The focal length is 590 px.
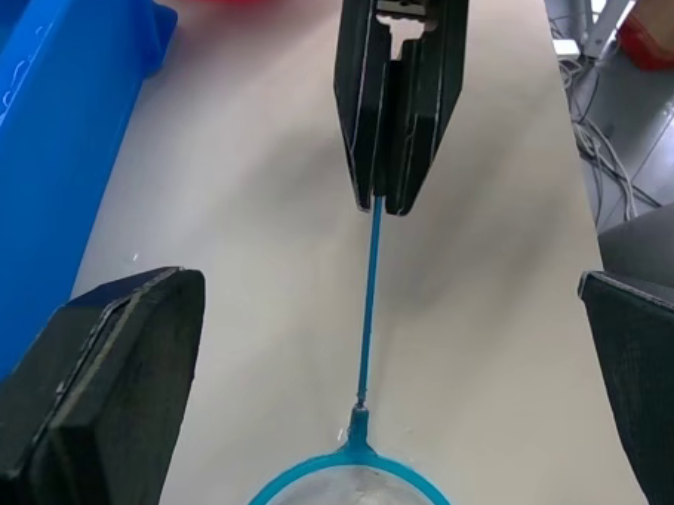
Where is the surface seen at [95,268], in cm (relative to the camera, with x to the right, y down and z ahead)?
(-8.3, 0.6, 20.7)

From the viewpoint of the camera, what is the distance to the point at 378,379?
0.188 metres

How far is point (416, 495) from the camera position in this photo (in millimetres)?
170

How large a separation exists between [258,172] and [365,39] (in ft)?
0.281

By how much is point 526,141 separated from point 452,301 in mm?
92

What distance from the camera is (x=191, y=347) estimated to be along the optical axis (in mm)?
98

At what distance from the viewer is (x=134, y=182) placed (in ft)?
0.743

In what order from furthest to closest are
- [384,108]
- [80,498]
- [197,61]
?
[197,61] → [384,108] → [80,498]

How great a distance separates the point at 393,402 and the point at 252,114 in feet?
0.440

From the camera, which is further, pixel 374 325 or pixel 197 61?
pixel 197 61

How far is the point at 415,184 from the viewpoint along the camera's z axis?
15.5 centimetres

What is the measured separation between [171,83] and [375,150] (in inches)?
5.34

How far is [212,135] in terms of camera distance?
0.241 meters

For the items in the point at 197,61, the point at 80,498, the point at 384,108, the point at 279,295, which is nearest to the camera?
the point at 80,498

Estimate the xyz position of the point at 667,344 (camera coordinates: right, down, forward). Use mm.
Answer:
(43, 12, 73)

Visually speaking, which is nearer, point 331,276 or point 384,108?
point 384,108

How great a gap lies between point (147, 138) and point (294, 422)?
0.130 m

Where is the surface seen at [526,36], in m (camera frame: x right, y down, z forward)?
(0.098, -0.112, 0.297)

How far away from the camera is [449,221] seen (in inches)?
8.90

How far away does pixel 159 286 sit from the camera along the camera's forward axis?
3.30 inches

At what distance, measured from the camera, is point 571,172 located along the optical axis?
0.249 metres

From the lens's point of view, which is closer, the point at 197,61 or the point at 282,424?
the point at 282,424

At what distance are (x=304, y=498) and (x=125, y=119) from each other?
6.27 inches
